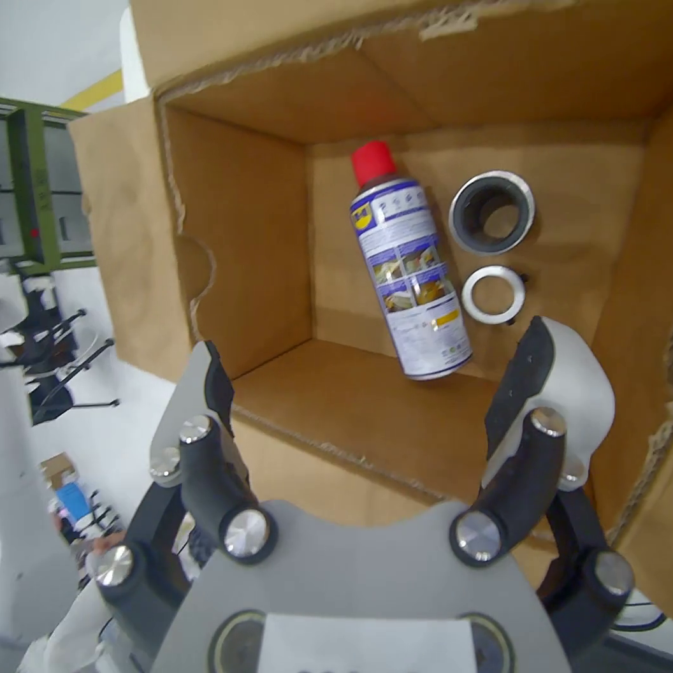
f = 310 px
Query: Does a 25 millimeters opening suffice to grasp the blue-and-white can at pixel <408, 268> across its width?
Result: Nope
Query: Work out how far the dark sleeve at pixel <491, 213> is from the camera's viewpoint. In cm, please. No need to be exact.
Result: 25 centimeters or so.
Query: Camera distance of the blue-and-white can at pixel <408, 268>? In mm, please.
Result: About 237 millimeters from the camera.
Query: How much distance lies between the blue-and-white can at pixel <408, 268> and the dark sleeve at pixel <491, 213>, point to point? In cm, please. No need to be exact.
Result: Somewhere around 9 centimeters.
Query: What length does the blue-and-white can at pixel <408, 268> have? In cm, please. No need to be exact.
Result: Around 20 centimeters long.
